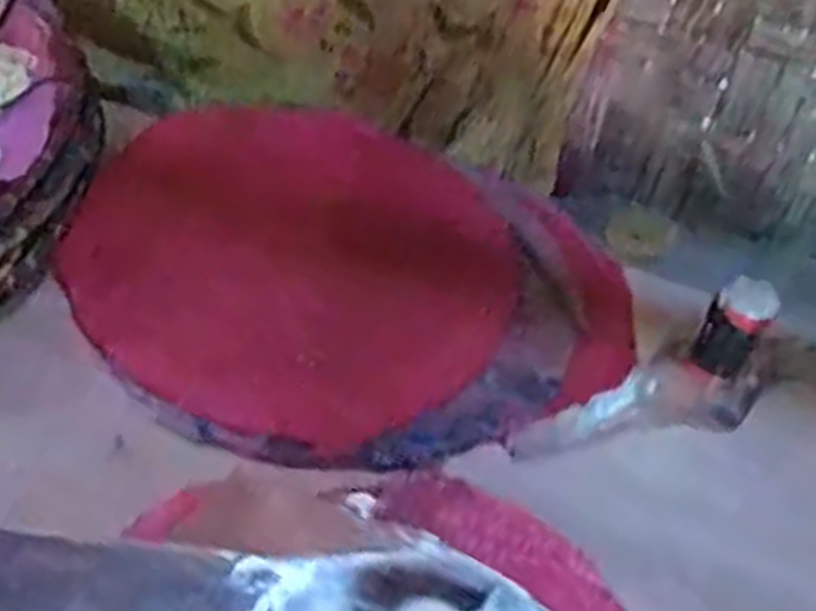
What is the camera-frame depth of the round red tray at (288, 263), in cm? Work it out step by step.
Edge pixels: (51, 269), (524, 269)
Actual size parallel to the image plane ≈ 36.6 cm
Size in the image = 524 − 51 = 473 px
Focal length ≈ 1050 px
Depth = focal length × actual size ÷ size in the image = 1050 × 36.6 ÷ 473 = 81.2 cm
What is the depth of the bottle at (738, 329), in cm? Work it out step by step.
Edge pixels: (763, 282), (707, 375)
Actual size parallel to the image plane ≈ 7.4 cm
Size in the image = √((763 − 707)² + (375 − 282)²) = 109 px
Depth = focal length × actual size ÷ size in the image = 1050 × 7.4 ÷ 109 = 71.3 cm
